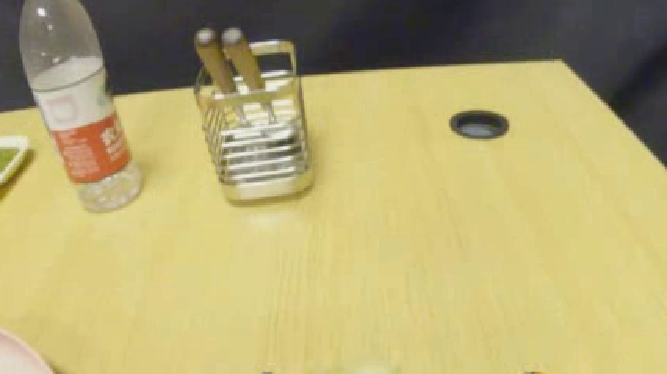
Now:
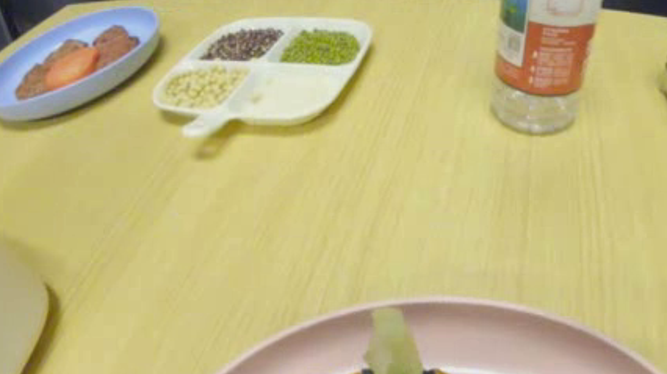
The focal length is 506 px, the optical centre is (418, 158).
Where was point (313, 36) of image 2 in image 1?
out of view
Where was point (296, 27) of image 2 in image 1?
out of view
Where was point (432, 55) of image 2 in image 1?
hidden
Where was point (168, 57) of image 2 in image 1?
out of view
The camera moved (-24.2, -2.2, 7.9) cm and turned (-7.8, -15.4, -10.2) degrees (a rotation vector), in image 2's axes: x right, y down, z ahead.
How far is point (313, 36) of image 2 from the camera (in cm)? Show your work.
In image 1: out of view, so can't triangulate
Depth by eye ≈ 43.2 cm
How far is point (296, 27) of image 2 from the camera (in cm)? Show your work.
In image 1: out of view, so can't triangulate
Depth by eye ≈ 44.3 cm
